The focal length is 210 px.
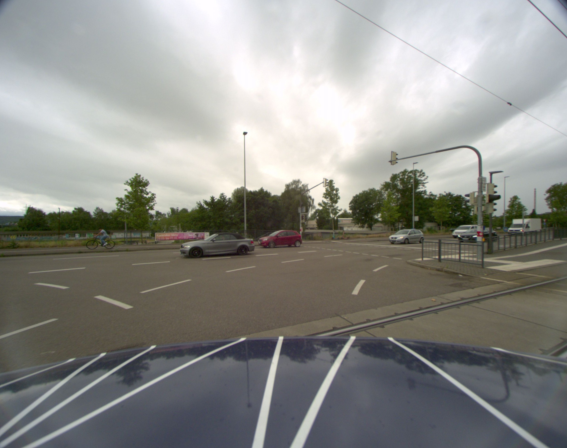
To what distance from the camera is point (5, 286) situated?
20.4ft

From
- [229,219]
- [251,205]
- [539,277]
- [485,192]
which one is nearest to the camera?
[539,277]

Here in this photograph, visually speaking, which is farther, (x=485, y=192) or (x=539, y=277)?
(x=485, y=192)

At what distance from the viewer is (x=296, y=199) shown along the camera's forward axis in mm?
58105

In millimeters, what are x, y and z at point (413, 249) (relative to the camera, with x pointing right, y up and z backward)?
(10031, -1986, -16469)

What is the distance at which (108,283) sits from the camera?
21.7 ft

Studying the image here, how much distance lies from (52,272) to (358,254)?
49.3 ft

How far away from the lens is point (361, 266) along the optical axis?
9.27m

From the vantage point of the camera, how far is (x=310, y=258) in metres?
11.9

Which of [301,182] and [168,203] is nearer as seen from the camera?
[168,203]

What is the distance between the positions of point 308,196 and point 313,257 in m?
47.8

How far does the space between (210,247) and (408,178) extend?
2171 inches

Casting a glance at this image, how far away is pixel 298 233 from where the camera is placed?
19313mm

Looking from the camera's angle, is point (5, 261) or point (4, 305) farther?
point (5, 261)

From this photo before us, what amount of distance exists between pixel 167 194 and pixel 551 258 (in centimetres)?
2859

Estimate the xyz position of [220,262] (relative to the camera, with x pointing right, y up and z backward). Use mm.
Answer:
(-3203, -1963, -10737)

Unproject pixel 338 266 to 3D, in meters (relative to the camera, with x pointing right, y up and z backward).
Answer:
(2.41, -1.88, -9.34)

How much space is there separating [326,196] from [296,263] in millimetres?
22275

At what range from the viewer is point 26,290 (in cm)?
586

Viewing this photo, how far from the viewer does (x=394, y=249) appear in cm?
1695

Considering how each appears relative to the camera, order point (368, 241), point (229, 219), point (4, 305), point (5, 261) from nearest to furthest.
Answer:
point (4, 305)
point (5, 261)
point (368, 241)
point (229, 219)

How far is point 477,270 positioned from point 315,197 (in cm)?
5258

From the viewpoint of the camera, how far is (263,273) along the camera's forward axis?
26.3 feet
